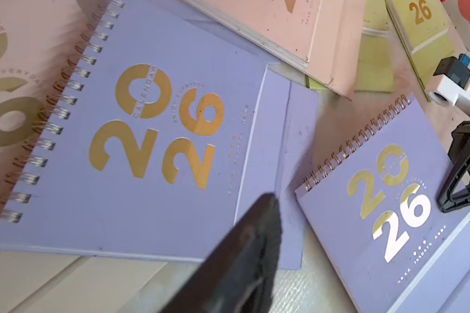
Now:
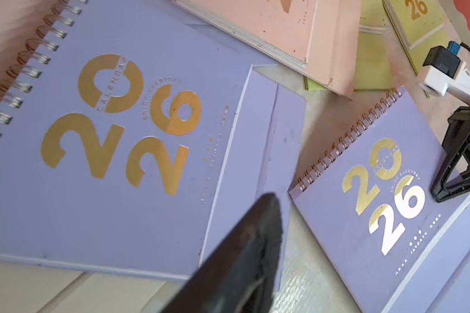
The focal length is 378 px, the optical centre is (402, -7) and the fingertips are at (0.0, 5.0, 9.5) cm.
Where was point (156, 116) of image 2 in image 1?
[185, 118]
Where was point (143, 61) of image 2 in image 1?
[170, 69]
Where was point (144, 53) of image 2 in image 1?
[170, 60]
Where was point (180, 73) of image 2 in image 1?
[203, 77]
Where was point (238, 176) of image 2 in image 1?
[258, 169]
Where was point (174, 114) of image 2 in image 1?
[201, 116]
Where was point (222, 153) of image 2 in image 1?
[244, 149]
